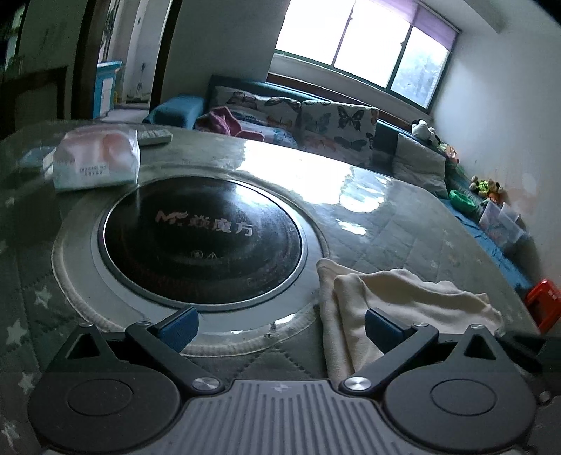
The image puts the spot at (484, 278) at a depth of 14.7 in.
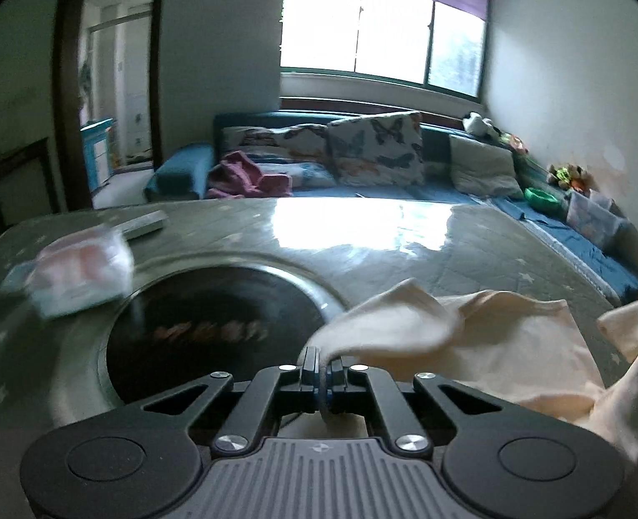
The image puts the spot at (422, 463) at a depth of 1.9 in.
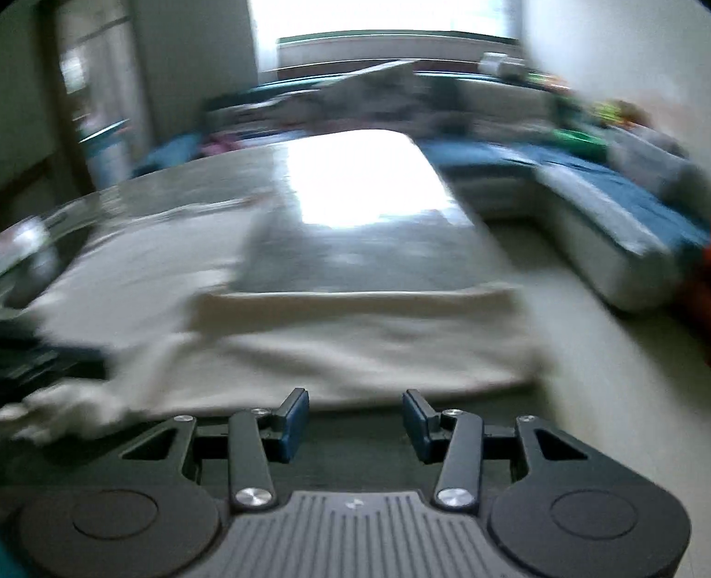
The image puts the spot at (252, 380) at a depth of 7.4 in.
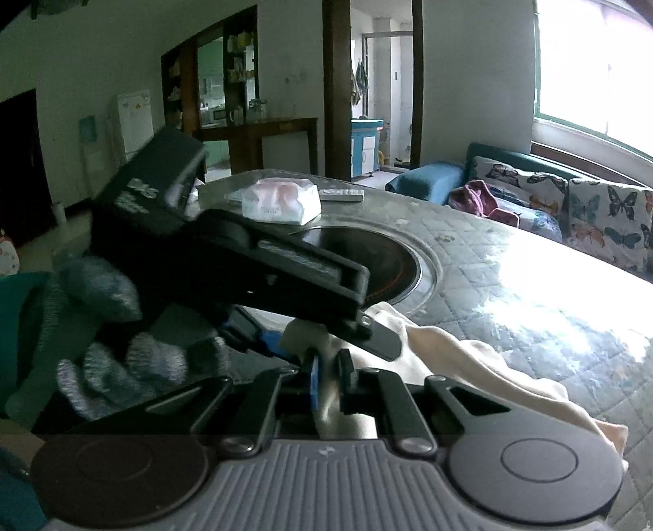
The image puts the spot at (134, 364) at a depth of 4.5 in.
